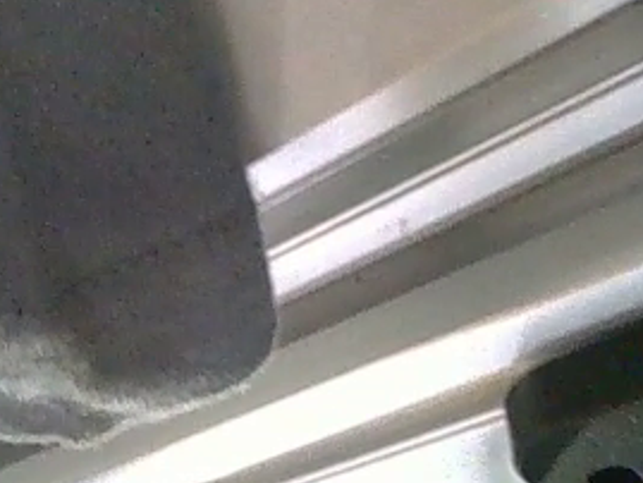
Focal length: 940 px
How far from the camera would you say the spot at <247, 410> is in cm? 13.4 cm
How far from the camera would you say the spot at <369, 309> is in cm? 12.7 cm
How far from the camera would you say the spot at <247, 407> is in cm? 13.4 cm
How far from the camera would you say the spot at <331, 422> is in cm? 13.4 cm
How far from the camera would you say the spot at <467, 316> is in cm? 12.0 cm
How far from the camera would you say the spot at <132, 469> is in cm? 14.3 cm
